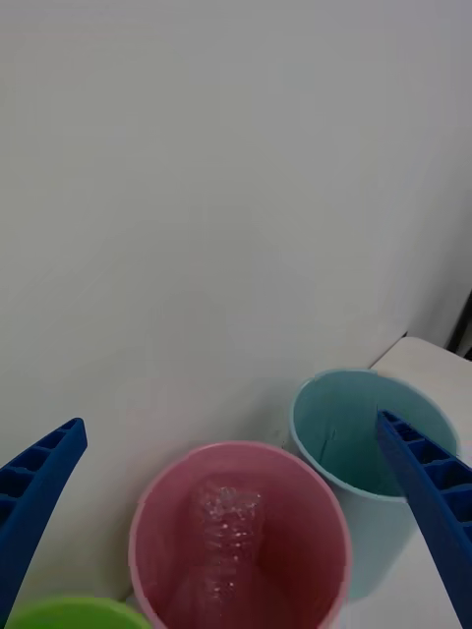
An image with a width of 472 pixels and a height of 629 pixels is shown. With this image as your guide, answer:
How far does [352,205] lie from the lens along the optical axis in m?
0.467

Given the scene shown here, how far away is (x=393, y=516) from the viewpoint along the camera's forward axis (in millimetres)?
330

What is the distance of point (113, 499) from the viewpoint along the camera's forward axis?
360mm

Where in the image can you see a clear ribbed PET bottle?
(224, 536)

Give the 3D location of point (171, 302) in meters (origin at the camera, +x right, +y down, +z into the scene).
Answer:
(-0.051, -0.012, 0.314)

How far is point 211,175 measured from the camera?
0.294 m

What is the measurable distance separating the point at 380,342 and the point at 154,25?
0.664m

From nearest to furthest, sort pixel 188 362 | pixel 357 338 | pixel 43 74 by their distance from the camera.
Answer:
pixel 43 74
pixel 188 362
pixel 357 338

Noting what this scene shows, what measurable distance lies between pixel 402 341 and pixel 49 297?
796 mm

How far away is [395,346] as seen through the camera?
0.845 meters

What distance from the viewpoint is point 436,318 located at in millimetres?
1021

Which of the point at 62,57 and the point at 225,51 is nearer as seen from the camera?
the point at 62,57

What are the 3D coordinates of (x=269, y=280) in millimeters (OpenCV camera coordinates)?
(37, -37, 402)

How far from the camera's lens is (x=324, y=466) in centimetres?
51.8

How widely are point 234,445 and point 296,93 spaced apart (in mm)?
315

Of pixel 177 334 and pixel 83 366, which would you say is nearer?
pixel 83 366

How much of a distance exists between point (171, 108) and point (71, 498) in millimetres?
311

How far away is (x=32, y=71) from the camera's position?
0.615 ft
